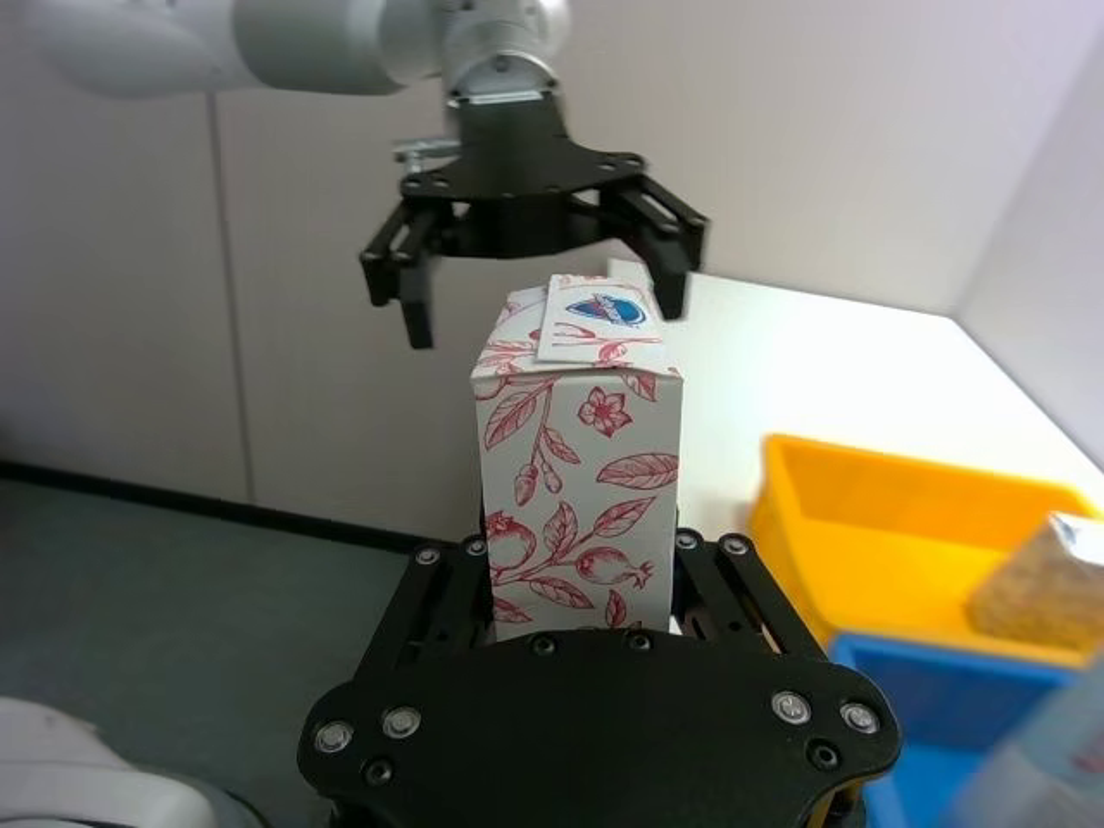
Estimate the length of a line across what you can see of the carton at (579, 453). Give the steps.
Real size ≈ 3.7 cm
Edges: (481, 459), (677, 449)
Apparent size = √((677 - 481)² + (459 - 449)²) = 196 px
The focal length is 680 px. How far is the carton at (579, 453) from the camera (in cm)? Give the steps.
Distance from the camera = focal length × real size / apparent size = 680 × 3.7 / 196 = 12.8 cm
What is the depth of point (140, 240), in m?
0.953
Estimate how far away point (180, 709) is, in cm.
94.6
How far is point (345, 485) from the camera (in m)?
1.182
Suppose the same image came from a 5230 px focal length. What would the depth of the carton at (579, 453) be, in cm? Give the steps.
Distance from the camera = focal length × real size / apparent size = 5230 × 3.7 / 196 = 98.7 cm
